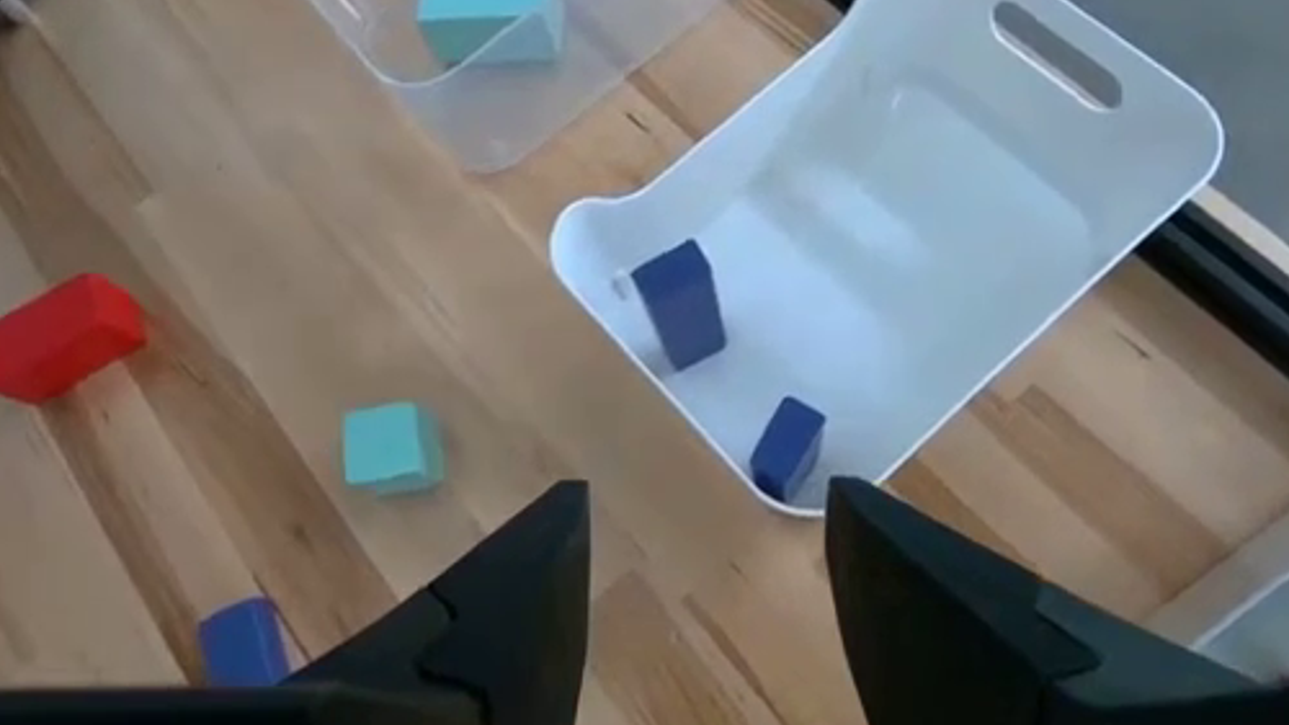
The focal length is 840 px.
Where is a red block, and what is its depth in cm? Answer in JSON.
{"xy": [70, 331], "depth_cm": 36.3}
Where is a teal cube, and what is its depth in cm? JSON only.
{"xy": [393, 434], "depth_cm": 32.7}
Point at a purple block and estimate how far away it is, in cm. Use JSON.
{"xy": [671, 277], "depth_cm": 27.7}
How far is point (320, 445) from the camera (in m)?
0.36
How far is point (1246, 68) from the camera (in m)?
1.28
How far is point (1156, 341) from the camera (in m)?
0.33
